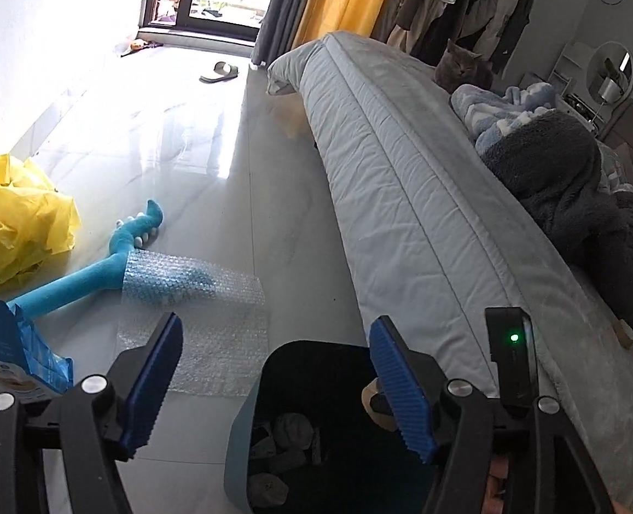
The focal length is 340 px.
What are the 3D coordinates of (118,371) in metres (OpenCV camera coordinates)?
(-0.053, 0.033, 0.077)

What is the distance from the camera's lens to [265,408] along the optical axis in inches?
20.67

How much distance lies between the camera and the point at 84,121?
88.2 cm

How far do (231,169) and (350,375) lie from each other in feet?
2.457

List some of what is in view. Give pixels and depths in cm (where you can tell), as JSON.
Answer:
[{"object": "slipper", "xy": [220, 72], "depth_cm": 139.0}, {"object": "grey cat", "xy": [464, 65], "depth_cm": 76.3}, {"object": "dark teal bin", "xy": [239, 461]}, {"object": "yellow plastic bag", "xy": [4, 226], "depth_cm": 42.1}, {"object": "long teal plush toy", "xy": [81, 286], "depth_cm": 52.3}, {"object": "bed", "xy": [414, 210], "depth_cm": 47.6}]

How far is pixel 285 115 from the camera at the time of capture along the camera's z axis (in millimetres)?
1317

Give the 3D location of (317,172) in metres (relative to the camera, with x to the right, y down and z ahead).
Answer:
(0.005, -0.283, 1.111)

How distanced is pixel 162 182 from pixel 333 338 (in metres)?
0.603

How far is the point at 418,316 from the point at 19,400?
1.387ft

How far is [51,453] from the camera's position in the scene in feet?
1.167

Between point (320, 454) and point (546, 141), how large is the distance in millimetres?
600

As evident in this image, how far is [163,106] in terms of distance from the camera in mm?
1081

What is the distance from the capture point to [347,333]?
74.1cm

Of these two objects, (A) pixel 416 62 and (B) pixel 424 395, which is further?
(A) pixel 416 62

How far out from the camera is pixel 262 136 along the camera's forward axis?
3.772 feet

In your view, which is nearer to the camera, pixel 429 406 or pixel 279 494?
pixel 429 406

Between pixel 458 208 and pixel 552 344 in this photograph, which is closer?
pixel 552 344

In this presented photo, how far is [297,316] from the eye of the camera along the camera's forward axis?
726mm
